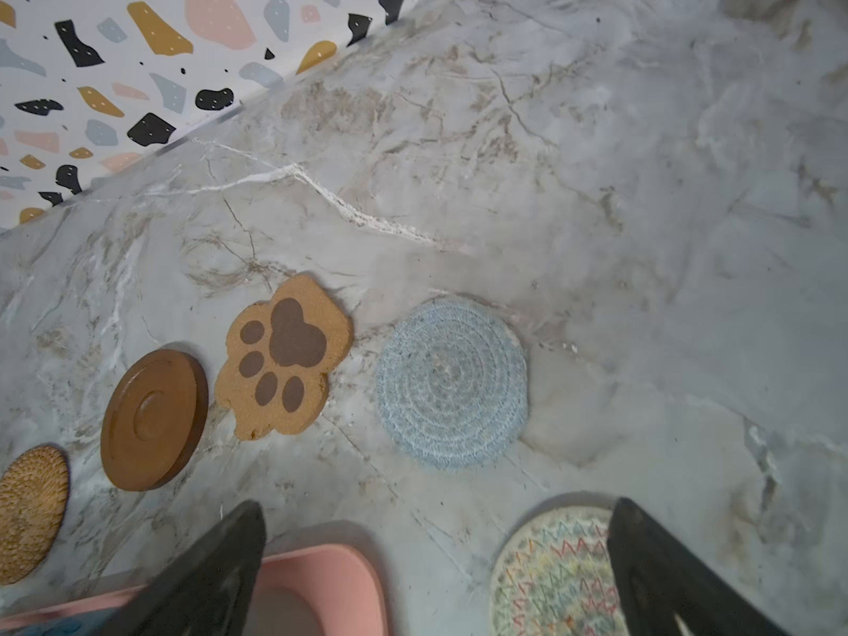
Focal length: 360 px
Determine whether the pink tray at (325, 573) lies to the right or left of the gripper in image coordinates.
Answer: left
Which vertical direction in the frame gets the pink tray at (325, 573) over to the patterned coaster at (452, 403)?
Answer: up
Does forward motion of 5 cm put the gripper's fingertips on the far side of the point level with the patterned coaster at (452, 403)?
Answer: No
